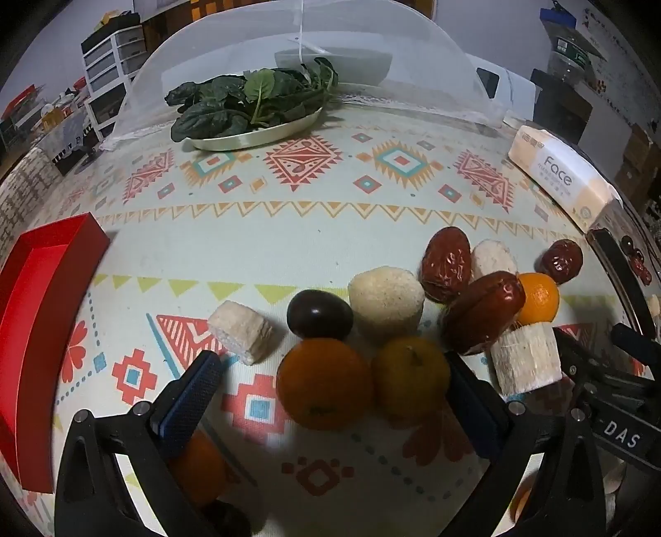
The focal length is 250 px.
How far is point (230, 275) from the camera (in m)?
0.141
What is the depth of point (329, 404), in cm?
7.5
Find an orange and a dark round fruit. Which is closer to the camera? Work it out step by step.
Orange: at (322, 381), depth: about 7.7 cm
Dark round fruit: at (315, 314), depth: about 10.0 cm
Comparison: 7.7 < 10.0
Answer: orange
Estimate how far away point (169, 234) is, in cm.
16.1
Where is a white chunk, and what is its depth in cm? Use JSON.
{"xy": [244, 332], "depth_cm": 9.6}
